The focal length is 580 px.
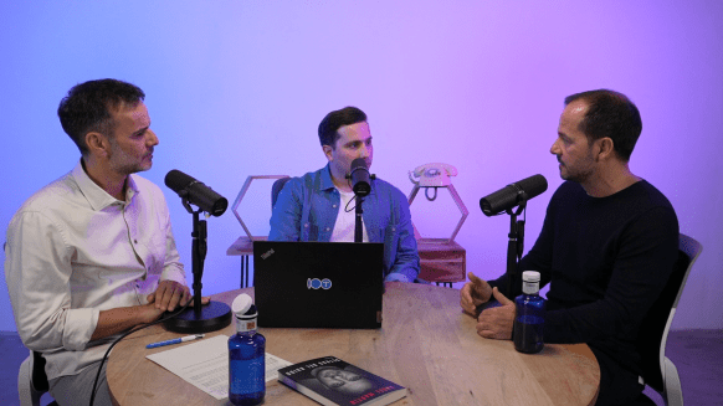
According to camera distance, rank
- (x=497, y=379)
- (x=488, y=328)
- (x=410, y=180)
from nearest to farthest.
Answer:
1. (x=497, y=379)
2. (x=488, y=328)
3. (x=410, y=180)

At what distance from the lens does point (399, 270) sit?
2518mm

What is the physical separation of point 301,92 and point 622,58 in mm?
2169

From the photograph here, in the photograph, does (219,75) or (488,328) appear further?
(219,75)

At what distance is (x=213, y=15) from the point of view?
12.4 ft

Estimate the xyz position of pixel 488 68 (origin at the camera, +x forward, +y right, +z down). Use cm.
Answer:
(389, 86, -90)

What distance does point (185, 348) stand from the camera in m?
1.46

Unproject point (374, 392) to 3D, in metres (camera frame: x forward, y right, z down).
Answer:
(1.15, 0.03, 0.38)

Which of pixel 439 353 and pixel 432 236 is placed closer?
pixel 439 353

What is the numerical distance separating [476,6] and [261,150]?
1723 mm

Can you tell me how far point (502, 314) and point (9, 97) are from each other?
363 centimetres

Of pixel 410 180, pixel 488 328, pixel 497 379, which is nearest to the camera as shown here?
pixel 497 379

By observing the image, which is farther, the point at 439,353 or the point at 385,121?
the point at 385,121

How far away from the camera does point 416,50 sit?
12.7 feet

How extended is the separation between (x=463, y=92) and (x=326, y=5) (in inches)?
42.7

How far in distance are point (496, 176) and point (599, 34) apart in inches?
45.9

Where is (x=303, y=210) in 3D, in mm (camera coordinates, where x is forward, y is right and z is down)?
(2610, -260, 34)

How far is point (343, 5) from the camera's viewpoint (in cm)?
383

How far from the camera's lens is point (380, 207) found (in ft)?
8.69

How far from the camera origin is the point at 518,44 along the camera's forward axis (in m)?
3.88

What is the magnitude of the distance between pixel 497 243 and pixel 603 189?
2.19 metres

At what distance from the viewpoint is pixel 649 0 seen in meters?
3.85

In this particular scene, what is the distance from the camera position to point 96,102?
1791 millimetres
